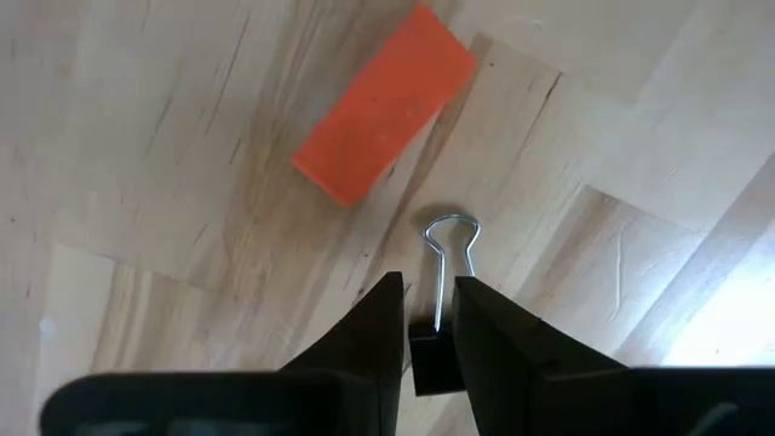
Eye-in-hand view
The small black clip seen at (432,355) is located 2.3 cm from the end effector's fingertips.
